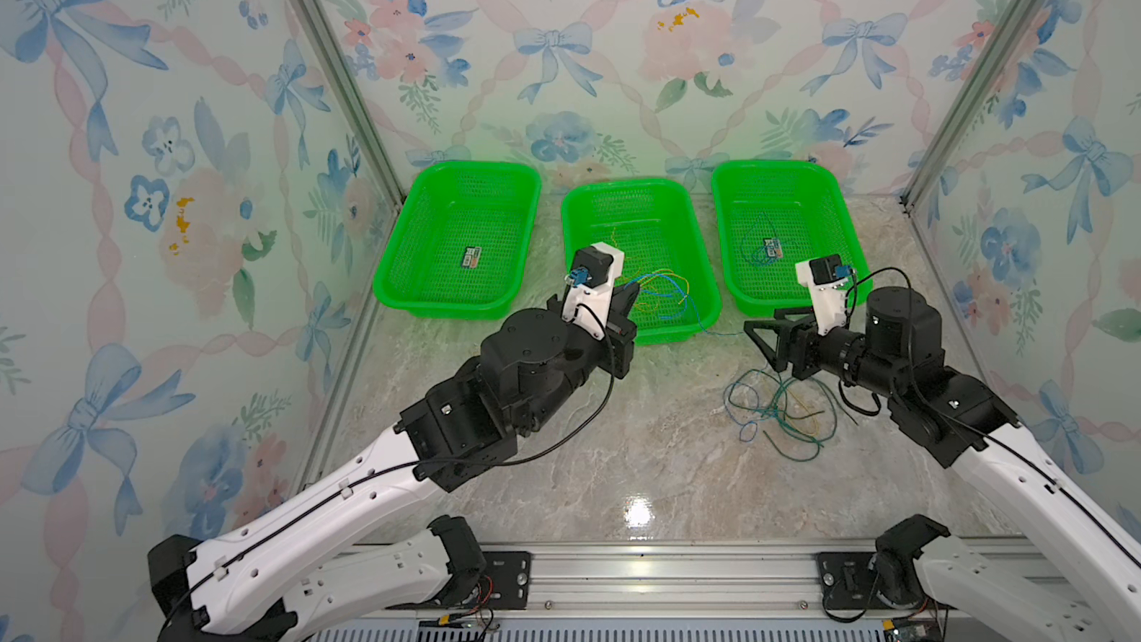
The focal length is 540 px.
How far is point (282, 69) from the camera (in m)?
0.865
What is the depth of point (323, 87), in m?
0.991
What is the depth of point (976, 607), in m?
0.574
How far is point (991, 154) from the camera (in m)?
1.016
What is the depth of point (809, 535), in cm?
80.1
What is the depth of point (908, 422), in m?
0.538
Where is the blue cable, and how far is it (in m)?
(753, 241), 1.155 m
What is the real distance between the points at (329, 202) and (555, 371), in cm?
76.3
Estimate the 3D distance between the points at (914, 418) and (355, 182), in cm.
106.4
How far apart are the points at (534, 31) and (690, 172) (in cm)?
46.0
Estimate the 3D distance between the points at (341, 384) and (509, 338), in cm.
70.0
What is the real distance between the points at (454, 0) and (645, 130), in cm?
43.3
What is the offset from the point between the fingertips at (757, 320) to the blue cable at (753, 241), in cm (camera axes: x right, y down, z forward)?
9.5, -11.8, 41.7
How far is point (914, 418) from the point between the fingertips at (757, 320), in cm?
24.1
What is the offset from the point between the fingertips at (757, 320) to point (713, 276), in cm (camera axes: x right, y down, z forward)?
-2.0, -4.9, 24.4
